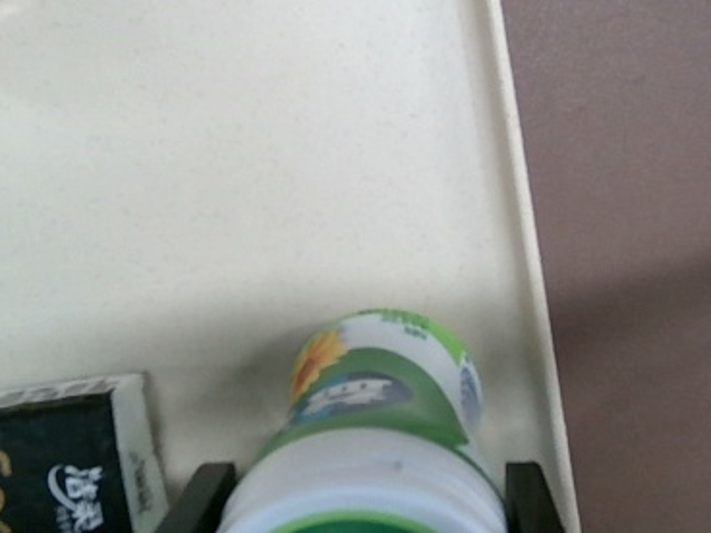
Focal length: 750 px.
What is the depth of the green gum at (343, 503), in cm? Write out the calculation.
Actual size ≈ 4.7 cm
Opposite edges: (227, 503), (501, 503)
Size in the image = 501 − 227 = 274 px
Depth = focal length × actual size / size in the image = 750 × 4.7 / 274 = 12.9 cm
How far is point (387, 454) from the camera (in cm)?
12.7
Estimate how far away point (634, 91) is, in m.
0.204
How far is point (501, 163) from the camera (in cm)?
20.3
